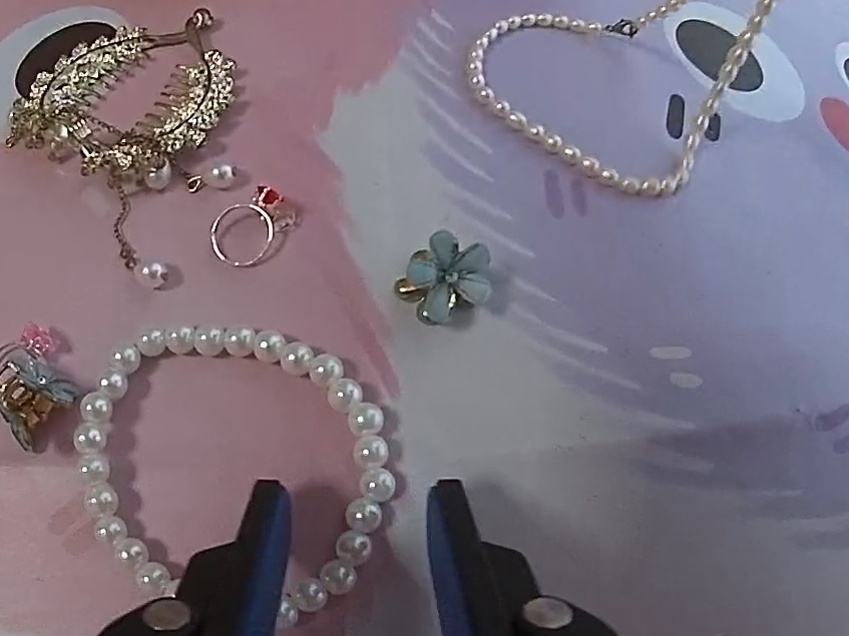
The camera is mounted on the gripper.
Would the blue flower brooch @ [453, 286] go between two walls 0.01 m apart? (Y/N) N
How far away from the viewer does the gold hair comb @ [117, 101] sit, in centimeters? Approximately 17.8 cm.
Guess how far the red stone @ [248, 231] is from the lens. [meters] Looks like 0.160 m.
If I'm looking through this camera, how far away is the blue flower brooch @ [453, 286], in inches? That's 5.7 in.
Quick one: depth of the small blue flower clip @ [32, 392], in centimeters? Somewhere near 13.7 cm.
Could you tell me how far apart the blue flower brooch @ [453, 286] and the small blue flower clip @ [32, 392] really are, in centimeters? Looks like 10.7 cm.
